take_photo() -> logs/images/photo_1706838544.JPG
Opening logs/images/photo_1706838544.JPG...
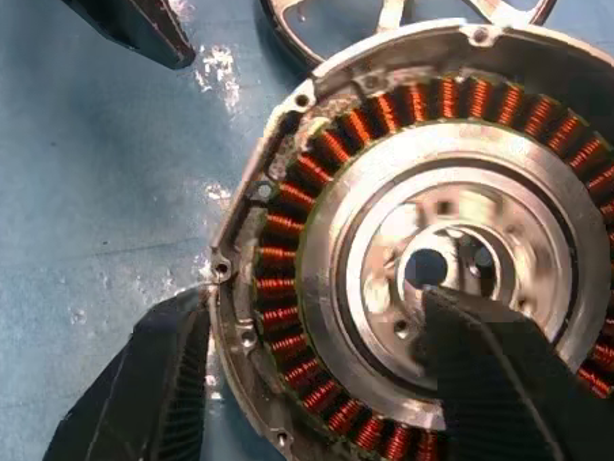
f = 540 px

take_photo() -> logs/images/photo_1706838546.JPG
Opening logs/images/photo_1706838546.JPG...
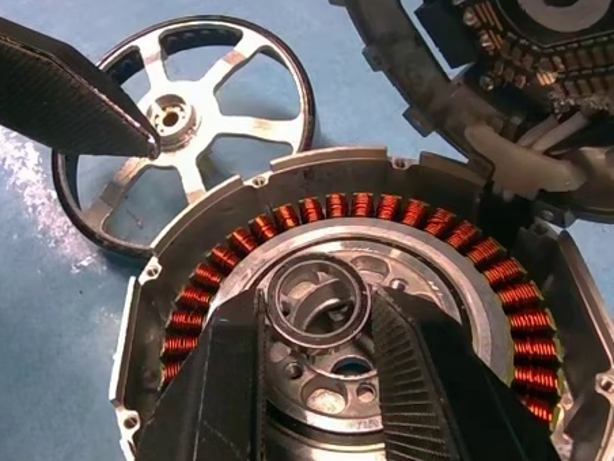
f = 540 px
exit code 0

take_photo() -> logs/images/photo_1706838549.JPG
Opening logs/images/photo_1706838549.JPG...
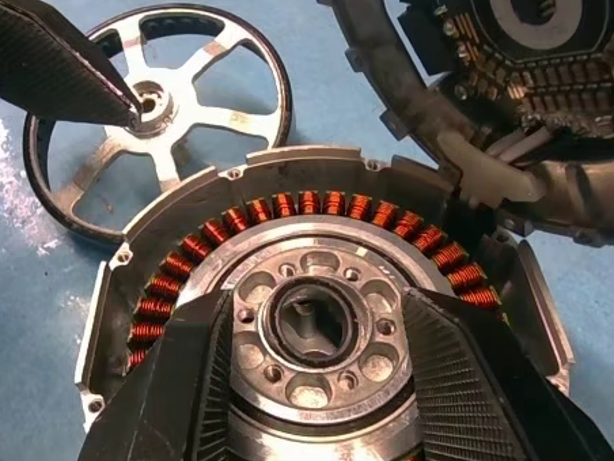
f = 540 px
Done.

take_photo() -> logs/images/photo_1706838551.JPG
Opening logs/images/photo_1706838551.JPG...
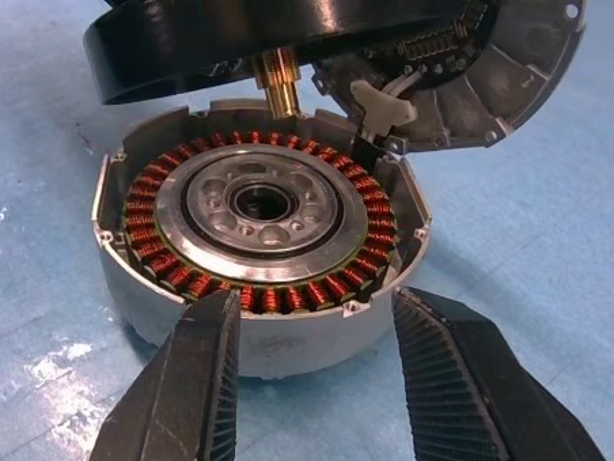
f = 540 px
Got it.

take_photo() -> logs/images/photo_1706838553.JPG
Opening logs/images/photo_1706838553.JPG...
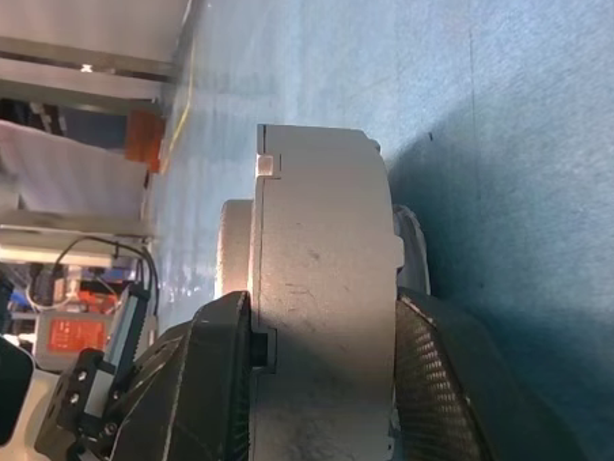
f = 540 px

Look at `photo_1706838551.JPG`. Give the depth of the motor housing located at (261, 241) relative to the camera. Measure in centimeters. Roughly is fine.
Around 14 centimeters.
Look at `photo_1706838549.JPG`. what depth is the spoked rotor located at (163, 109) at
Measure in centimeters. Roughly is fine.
Roughly 15 centimeters.
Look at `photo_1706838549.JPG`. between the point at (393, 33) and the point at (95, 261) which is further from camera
Probably the point at (95, 261).
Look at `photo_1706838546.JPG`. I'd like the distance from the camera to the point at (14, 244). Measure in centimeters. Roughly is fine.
Its depth is about 17 centimeters.
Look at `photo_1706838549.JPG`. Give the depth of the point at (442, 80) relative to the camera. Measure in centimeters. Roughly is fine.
Approximately 11 centimeters.
